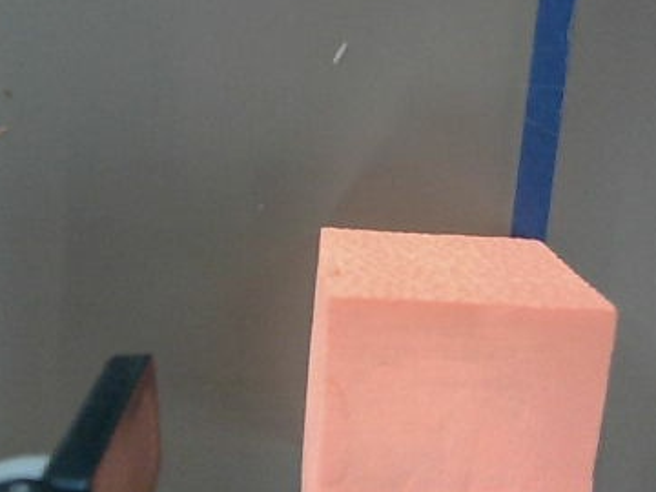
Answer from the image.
I need the actual distance from the point at (x=159, y=343) to the point at (x=352, y=338), not the on-screen one. 0.078 m
I need the actual distance from the point at (x=79, y=356) to the point at (x=543, y=79), not the on-screen one. 0.144 m
I need the actual distance from the point at (x=186, y=283) to the point at (x=223, y=447), not the on-screen one. 0.047 m
The point at (x=159, y=343) — depth? 0.233 m
What depth does the camera see the point at (x=79, y=356) at? 0.233 m
How far away from the viewer does the point at (x=352, y=338) sit? 0.173 m
What distance is the point at (x=543, y=79) from the camera at? 0.221 m
